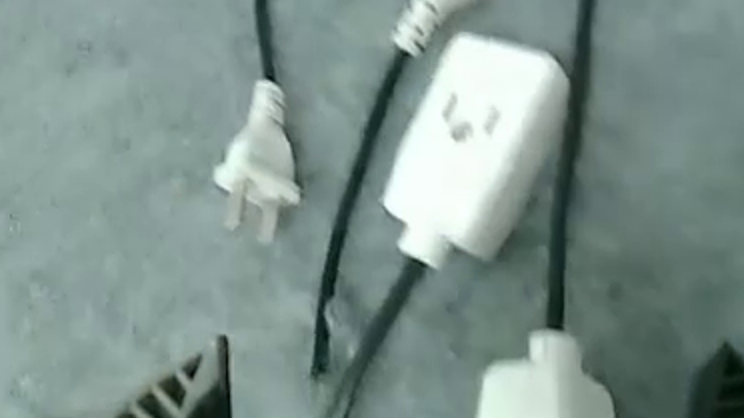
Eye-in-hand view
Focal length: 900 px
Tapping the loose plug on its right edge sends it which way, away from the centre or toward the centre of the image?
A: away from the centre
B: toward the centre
A
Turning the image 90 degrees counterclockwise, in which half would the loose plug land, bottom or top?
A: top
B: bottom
B
